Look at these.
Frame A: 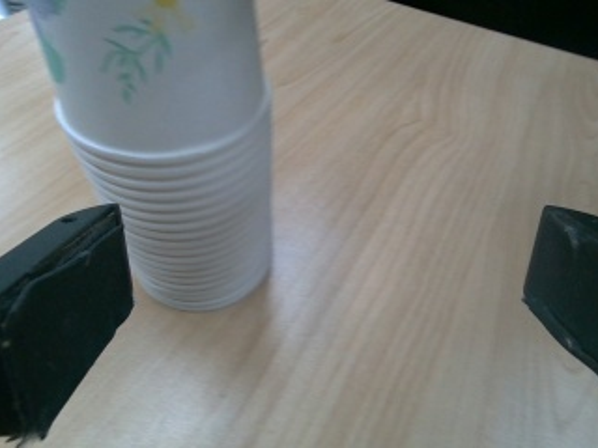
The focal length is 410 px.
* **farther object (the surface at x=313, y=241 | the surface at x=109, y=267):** the surface at x=313, y=241
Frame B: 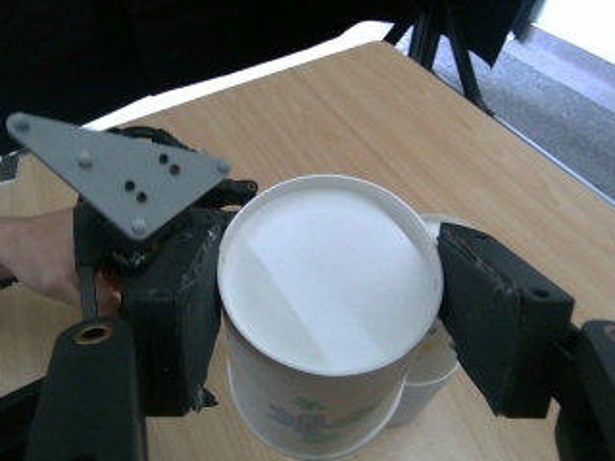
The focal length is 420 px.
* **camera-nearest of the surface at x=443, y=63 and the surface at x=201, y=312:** the surface at x=201, y=312
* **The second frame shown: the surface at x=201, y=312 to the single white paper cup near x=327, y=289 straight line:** 2.7 cm
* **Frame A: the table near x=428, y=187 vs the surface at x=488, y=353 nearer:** the surface at x=488, y=353
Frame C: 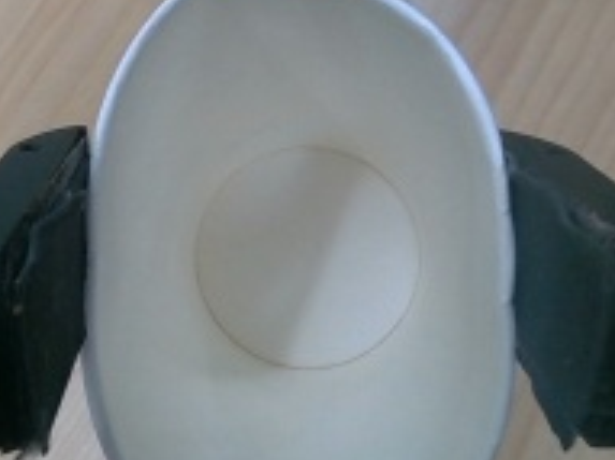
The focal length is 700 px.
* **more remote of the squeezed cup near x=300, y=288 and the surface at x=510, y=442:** the surface at x=510, y=442
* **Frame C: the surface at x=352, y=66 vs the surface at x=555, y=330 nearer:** the surface at x=555, y=330
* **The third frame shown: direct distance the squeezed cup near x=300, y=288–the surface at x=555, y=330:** 5.9 cm
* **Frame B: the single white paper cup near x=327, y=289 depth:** 9.1 cm
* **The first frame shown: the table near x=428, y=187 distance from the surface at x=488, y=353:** 11.0 cm
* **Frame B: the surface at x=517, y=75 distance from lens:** 163.6 cm
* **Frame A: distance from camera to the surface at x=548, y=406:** 17.6 cm
